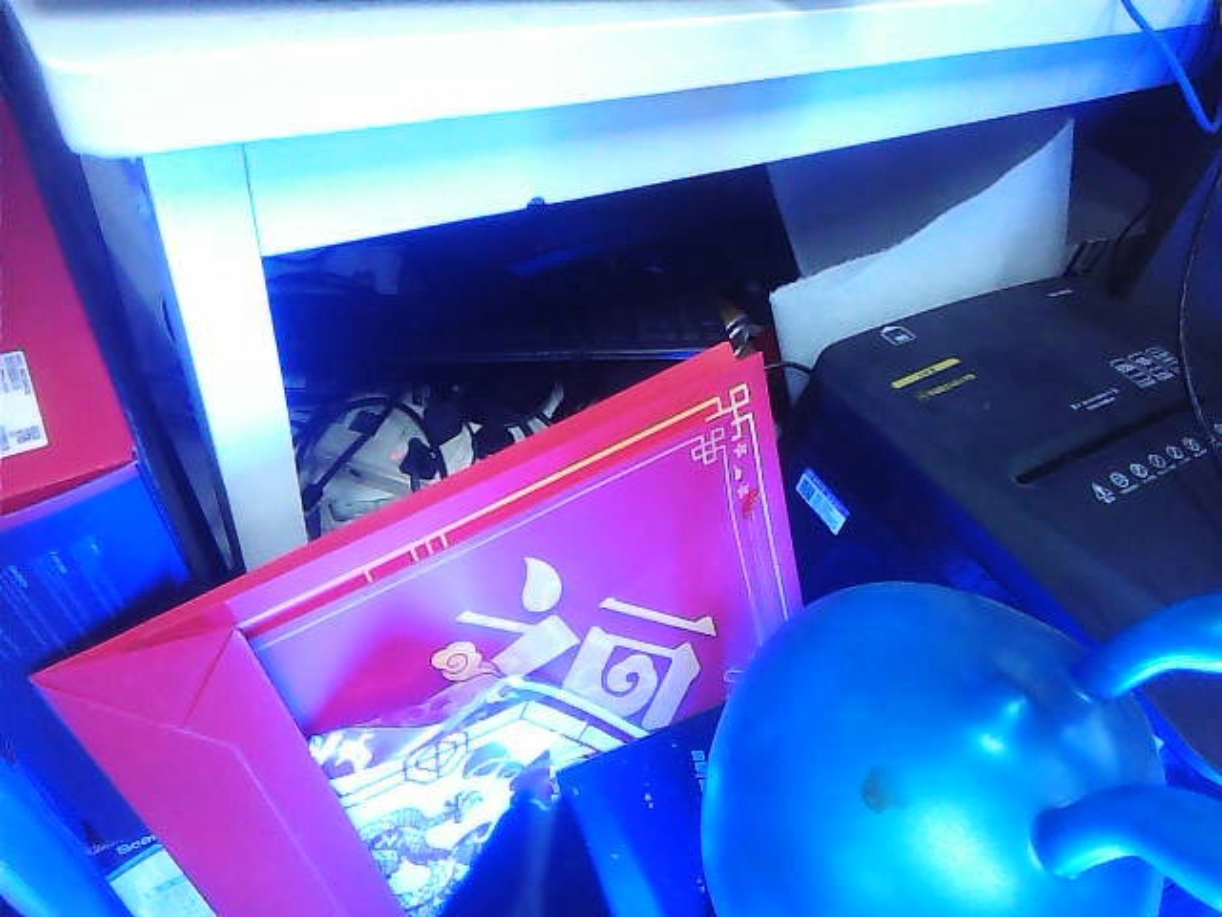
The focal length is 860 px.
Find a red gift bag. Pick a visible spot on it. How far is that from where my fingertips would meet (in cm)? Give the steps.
Where the fingertips would meet: at (542, 807), depth ≈ 9.5 cm
Red gift bag: at (518, 593), depth ≈ 49.5 cm
Forward = object depth - fingertip depth = 49.5 - 9.5 = 40.0 cm
Right of the fingertips ≈ -5.3 cm
Down from the fingertips ≈ 3.8 cm
Distance = √(forward² + right² + down²) = √(40.0² + (-5.3)² + 3.8²) = 40.5 cm
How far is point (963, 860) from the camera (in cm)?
28.0
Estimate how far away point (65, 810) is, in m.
0.442
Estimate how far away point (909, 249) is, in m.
0.681
